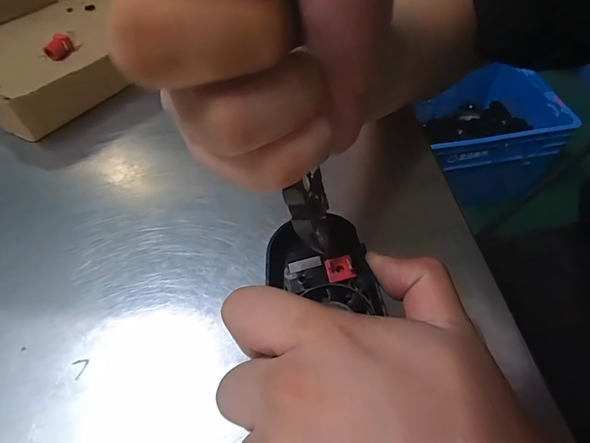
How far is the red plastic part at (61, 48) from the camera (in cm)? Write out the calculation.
Endpoints: (48, 57), (70, 36)
Real span: about 2.8 cm
Span in pixels = sqrt((70 - 48)^2 + (57 - 36)^2) = 30 px
Focal length: about 380 px
Distance = focal length * real span / span in pixels = 380 * 2.8 / 30 = 35.5 cm
